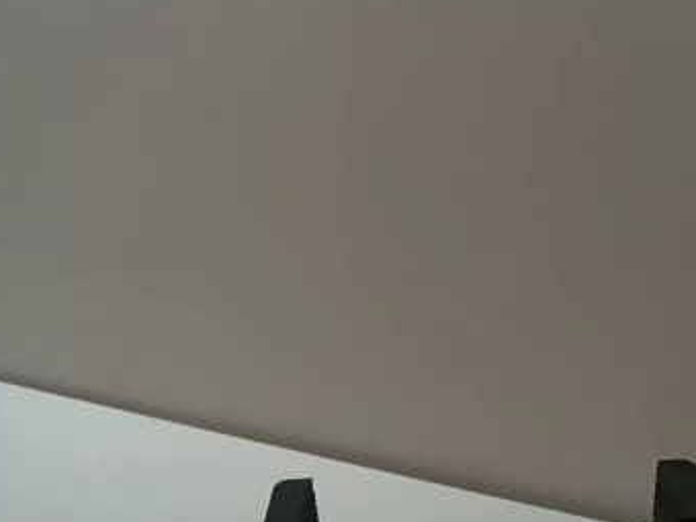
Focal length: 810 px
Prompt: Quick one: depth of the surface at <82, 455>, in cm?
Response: 53.5 cm.

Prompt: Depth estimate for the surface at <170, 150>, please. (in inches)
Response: 20.8 in.

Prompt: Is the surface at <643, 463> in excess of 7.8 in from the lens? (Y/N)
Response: Y.

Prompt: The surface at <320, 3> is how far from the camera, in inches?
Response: 18.3 in.

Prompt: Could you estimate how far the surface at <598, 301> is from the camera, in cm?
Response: 43.7 cm.

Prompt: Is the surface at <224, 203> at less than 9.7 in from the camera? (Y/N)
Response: N.

